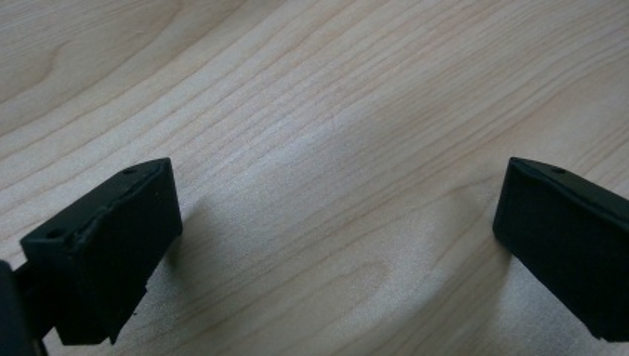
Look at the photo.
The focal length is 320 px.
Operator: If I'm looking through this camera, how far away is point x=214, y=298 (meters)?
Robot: about 0.089 m
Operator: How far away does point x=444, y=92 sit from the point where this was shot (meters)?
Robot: about 0.116 m
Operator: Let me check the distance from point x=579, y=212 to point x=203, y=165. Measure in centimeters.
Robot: about 9.8 cm
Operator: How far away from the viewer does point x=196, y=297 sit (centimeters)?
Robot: about 8.9 cm
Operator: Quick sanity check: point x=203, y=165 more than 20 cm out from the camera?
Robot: no
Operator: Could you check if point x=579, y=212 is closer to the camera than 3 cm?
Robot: no
